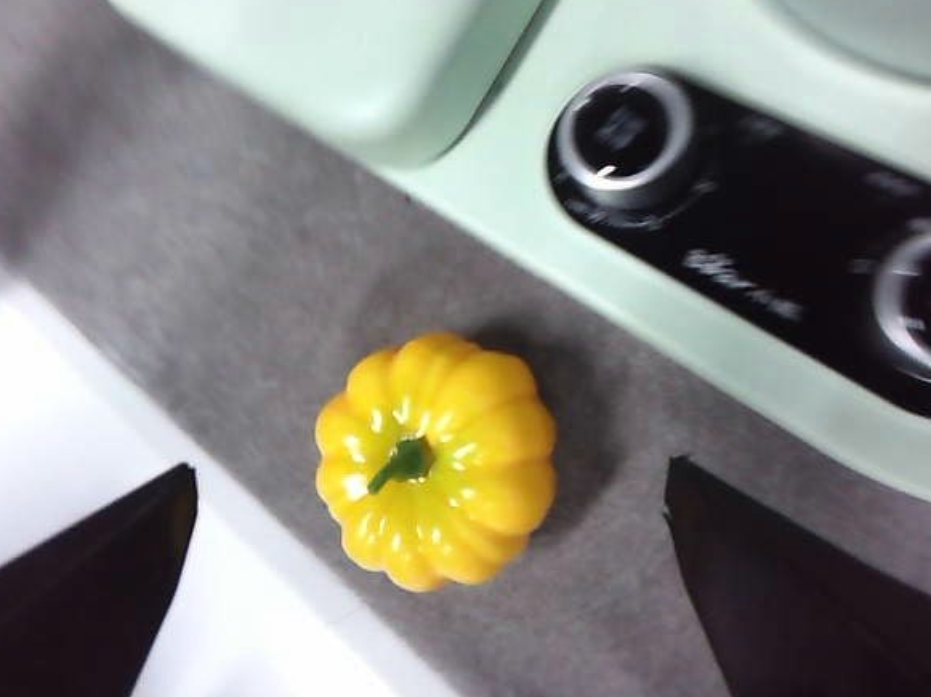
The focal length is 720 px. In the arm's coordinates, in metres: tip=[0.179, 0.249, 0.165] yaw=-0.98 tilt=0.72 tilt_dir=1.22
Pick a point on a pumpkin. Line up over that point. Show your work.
Pumpkin: at (435, 460)
Going straight down, the gripper lands at: (622, 471)
Error right in the picture: about -0.046 m
Error up in the picture: about 0.003 m
Picture right, in the arm's axes = (cos(yaw), sin(yaw)) = (cos(-0.98), sin(-0.98)) = (0.557, -0.830)
Picture up, in the arm's axes = (-sin(yaw), cos(yaw)) = (0.830, 0.557)
Move = error right * picture right + error up * picture up = -0.046 * (0.557, -0.830) + 0.003 * (0.830, 0.557) = (-0.023, 0.040) m
Target = tip + move = (0.179, 0.249) + (-0.023, 0.040) = (0.156, 0.289) m
Distance to move = sqrt((-0.023)^2 + 0.040^2) = 0.046 m
Lined up before moving (within 0.02 m)? 0.046 >= 0.02, so no
